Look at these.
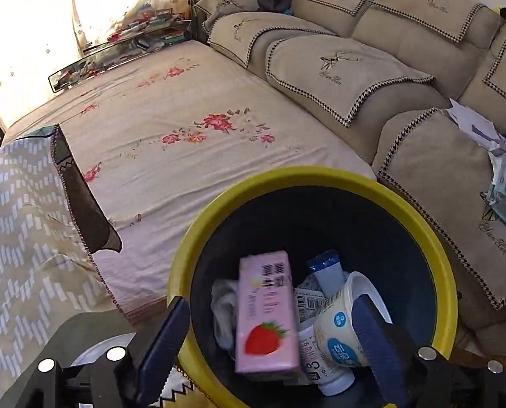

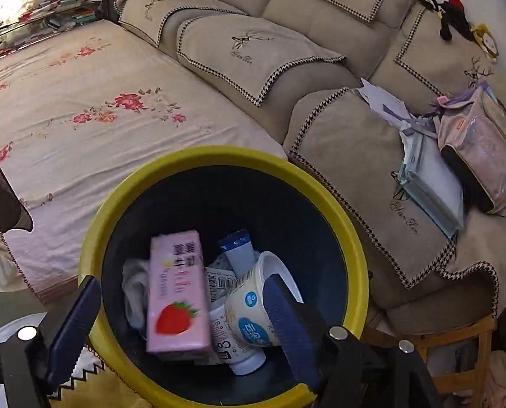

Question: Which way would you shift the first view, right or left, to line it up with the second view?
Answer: left

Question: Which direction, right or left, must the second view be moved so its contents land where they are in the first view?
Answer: right

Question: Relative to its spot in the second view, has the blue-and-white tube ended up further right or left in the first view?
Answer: right

